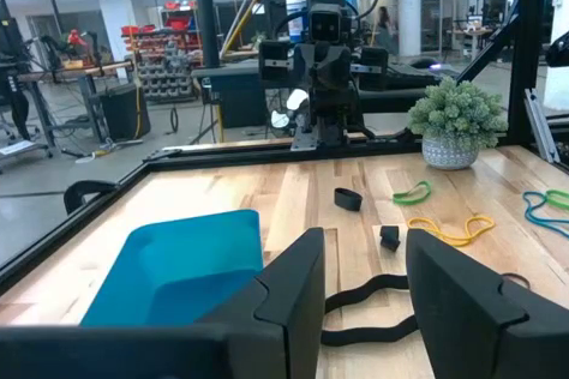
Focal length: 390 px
Operator: left/right distance from the fingertips to the blue bin at 190,259
Reply in plain English.
Robot: The lateral offset of the blue bin at 190,259 from the gripper fingertips is 139 mm left.
Operator: From the fingertips, how far forward (along the gripper axis) is the blue bin at 190,259? Reply in plain English.
Robot: Looking down the gripper's axis, the fingertips are behind the blue bin at 190,259 by 210 mm.
Operator: Along the gripper frame's vertical axis, how far is the blue bin at 190,259 from where the gripper points? Reply in plain English.
Robot: Measured in the wrist cam image, the blue bin at 190,259's vertical distance from the end effector's aim line is 135 mm down.
